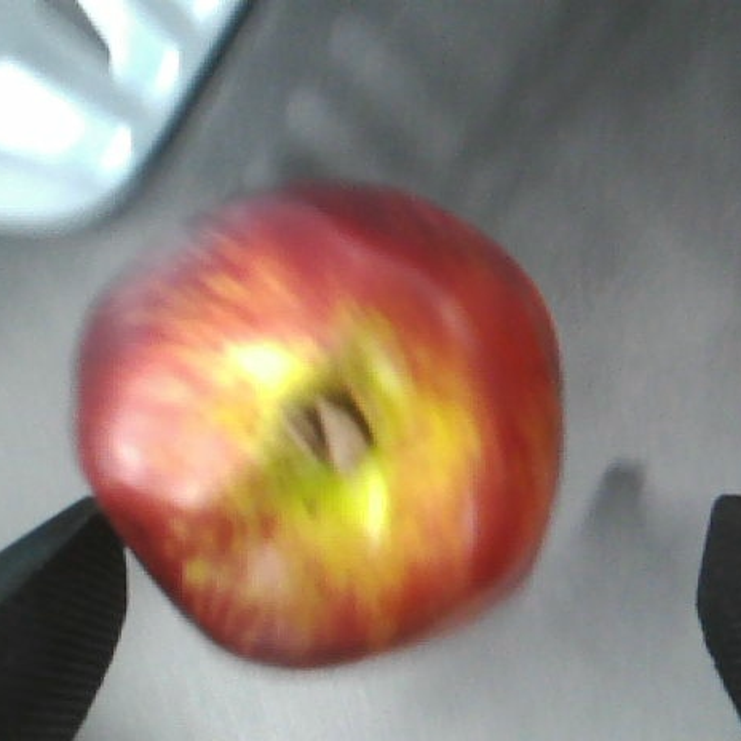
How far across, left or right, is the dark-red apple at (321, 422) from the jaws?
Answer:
0.5 inches to the left
